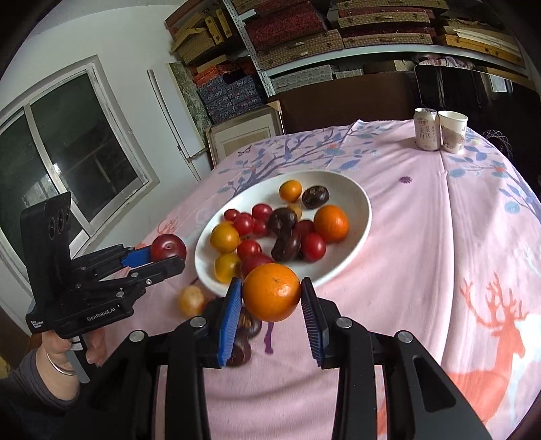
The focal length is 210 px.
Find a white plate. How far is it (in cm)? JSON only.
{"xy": [346, 193], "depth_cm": 28.9}
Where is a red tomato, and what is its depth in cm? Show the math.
Position in the image: (312, 243)
Endpoints: (310, 233), (317, 260)
Size in pixels = sqrt((317 - 310)^2 + (260 - 233)^2) = 28 px
Actual size: about 3.2 cm
Depth = focal length * actual size / size in pixels = 210 * 3.2 / 28 = 24.0 cm
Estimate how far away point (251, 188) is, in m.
0.388
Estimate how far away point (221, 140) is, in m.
1.448
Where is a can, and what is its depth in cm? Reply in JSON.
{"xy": [425, 118], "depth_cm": 30.2}
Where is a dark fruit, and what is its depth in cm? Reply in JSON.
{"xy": [316, 196], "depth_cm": 30.5}
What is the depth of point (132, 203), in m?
1.141
